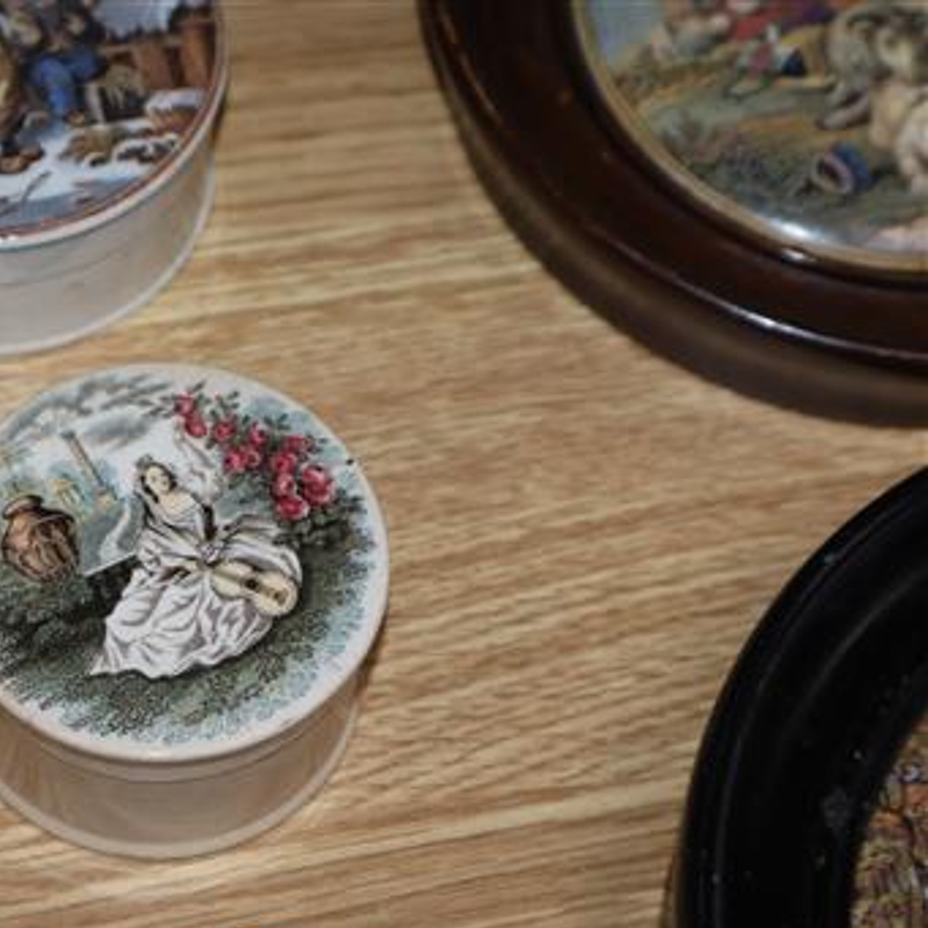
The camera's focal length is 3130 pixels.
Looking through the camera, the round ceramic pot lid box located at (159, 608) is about 72.2 centimetres away.
